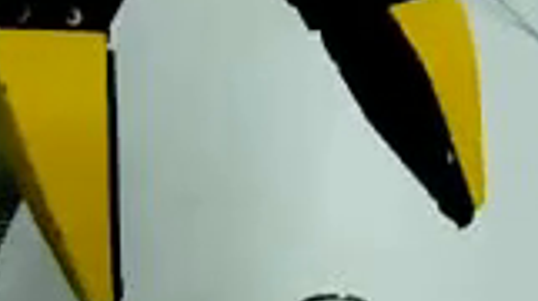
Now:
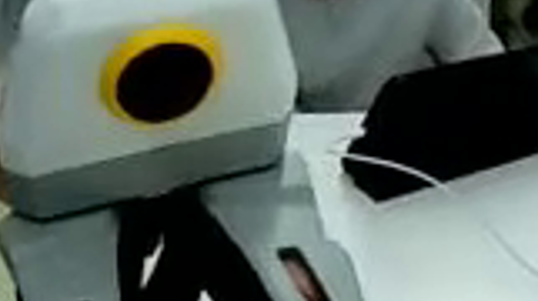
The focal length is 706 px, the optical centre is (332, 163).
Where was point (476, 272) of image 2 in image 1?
out of view
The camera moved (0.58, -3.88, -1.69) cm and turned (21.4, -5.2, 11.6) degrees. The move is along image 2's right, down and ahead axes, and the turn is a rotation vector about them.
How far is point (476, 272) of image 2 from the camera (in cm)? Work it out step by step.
Match in image 1: out of view, so can't triangulate
Depth by eye ≈ 50.3 cm
